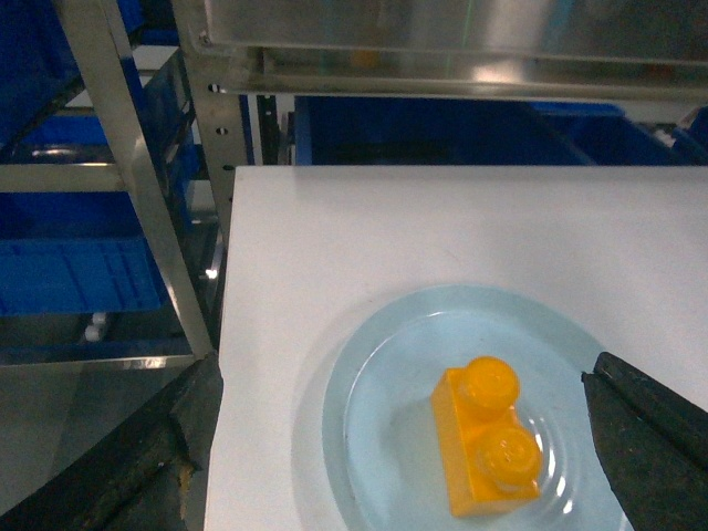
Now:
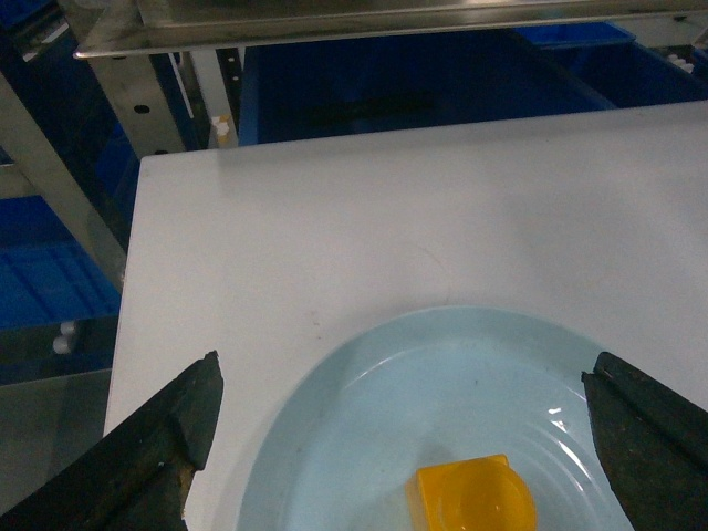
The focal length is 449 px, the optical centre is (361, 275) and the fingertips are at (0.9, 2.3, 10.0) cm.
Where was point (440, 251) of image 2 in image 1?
[457, 251]
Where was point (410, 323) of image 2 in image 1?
[436, 294]
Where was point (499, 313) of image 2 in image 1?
[500, 293]
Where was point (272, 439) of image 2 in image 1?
[342, 359]
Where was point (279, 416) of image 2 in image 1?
[347, 344]
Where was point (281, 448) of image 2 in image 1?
[347, 368]
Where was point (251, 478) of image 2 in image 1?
[329, 384]
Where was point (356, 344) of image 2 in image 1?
[398, 305]
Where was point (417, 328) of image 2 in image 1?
[441, 298]
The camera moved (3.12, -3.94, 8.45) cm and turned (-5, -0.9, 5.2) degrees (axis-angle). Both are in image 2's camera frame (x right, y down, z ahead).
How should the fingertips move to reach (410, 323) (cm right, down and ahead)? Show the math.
Match in image 1: (436, 294)
Lens distortion: small
Without the rotation = (436, 294) rotated by (5, 0.9, -5.2) degrees = (443, 248)
Disparity in y = 248 - 323 = -75 px
Pixels from centre = 248 - 275 = -27 px
Depth = (focal length * move down - pixels from centre * move ahead) / disparity = (449 * (-3.94) - (-27) * 8.45) / (-75) = (-1769.06 - (-228.15)) / (-75) = -1540.91 / (-75) = 20.5 cm
Right of the camera = (x - centre x) * depth / focal length = (410 - 361) * 20.5 / 449 = 2.2 cm
Down from the camera = (y - centre y) * depth / focal length = (323 - 275) * 20.5 / 449 = 2.2 cm
Offset = (right, down, depth) - fingertips = (2.2, 2.2, 20.5) - (0.9, 2.3, 10.0) = (1.3, -0.1, 10.5) cm
Would the fingertips close on that exact spot? no
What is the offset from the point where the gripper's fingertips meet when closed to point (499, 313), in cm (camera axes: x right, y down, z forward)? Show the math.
Match in image 1: (500, 293)
Lens distortion: small
Without the rotation = (500, 293) rotated by (5, 0.9, -5.2) degrees = (507, 241)
Disparity in y = 241 - 313 = -72 px
Pixels from centre = 241 - 275 = -34 px
Depth = (focal length * move down - pixels from centre * move ahead) / disparity = (449 * (-3.94) - (-34) * 8.45) / (-72) = (-1769.06 - (-287.3)) / (-72) = -1481.76 / (-72) = 20.6 cm
Right of the camera = (x - centre x) * depth / focal length = (499 - 361) * 20.6 / 449 = 6.3 cm
Down from the camera = (y - centre y) * depth / focal length = (313 - 275) * 20.6 / 449 = 1.7 cm
Offset = (right, down, depth) - fingertips = (6.3, 1.7, 20.6) - (0.9, 2.3, 10.0) = (5.4, -0.6, 10.6) cm
Would the fingertips close on that exact spot? no
